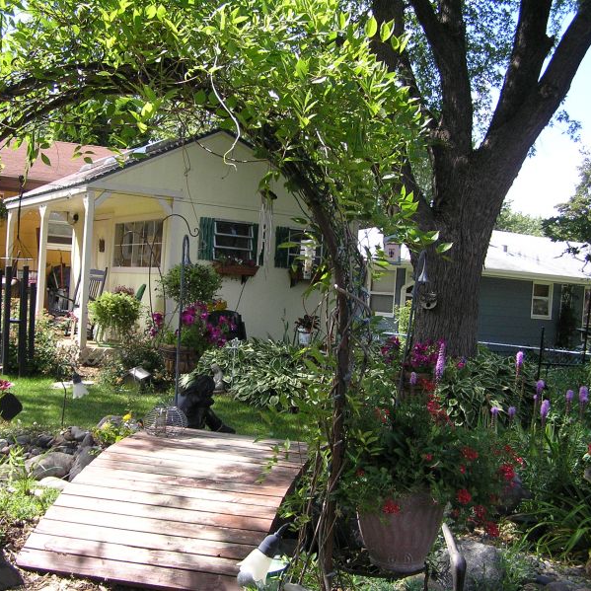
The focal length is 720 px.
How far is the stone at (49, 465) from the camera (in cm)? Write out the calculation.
Endpoints: (24, 465), (73, 460)
True span: about 38.4 cm
Span in the image = sqrt((73 - 24)^2 + (465 - 460)^2) = 49 px
Depth = focal length * true span / span in the image = 720 * 38.4 / 49 = 564.2 cm
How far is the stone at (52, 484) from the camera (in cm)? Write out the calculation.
Endpoints: (38, 481), (66, 485)
True span: about 20.5 cm
Span in the image = sqrt((66 - 38)^2 + (485 - 481)^2) = 28 px
Depth = focal length * true span / span in the image = 720 * 20.5 / 28 = 527.1 cm
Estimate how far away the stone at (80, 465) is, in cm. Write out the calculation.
Endpoints: (68, 479), (97, 451)
True span: about 30.7 cm
Span in the image = sqrt((97 - 68)^2 + (479 - 451)^2) = 40 px
Depth = focal length * true span / span in the image = 720 * 30.7 / 40 = 552.6 cm
